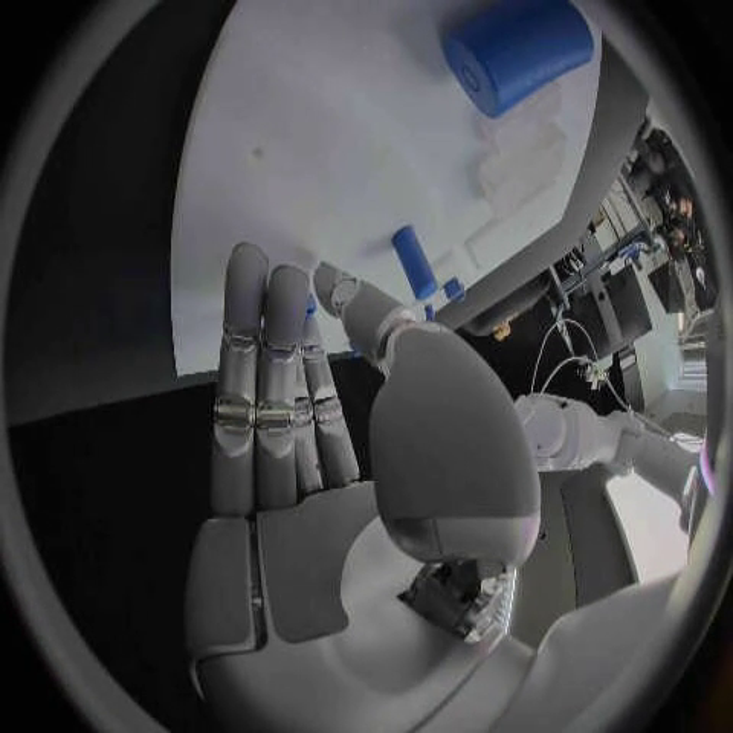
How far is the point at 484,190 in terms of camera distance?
0.122 m

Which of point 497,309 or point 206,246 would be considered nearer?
point 206,246

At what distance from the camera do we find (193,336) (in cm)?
13.4

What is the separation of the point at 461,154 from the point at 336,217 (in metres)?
0.087

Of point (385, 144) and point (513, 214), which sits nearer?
point (385, 144)

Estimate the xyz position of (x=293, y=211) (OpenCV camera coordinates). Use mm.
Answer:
(-36, -67, 95)

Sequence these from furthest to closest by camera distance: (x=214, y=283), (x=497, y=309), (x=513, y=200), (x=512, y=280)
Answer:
1. (x=497, y=309)
2. (x=512, y=280)
3. (x=513, y=200)
4. (x=214, y=283)

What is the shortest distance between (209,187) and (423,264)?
0.383 ft

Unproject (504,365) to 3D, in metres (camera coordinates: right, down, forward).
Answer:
(1.906, -0.011, 2.332)

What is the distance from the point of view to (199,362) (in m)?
0.166

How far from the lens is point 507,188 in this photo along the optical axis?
0.398 ft

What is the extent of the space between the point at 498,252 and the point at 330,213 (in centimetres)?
25.4

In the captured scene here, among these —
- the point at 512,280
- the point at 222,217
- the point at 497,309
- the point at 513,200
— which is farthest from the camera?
the point at 497,309

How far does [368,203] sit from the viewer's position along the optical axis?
0.111 metres

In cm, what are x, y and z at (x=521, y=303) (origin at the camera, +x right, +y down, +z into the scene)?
(107.6, -34.3, 110.3)

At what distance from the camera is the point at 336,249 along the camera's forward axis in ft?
0.448

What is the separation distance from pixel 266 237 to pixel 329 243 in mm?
43

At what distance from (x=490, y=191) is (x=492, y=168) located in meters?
0.026

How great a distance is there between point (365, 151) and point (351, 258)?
0.075 metres

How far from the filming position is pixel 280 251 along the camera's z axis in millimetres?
114

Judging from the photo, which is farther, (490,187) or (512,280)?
(512,280)

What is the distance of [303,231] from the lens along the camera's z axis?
0.110 meters

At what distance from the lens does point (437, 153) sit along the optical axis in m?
0.090
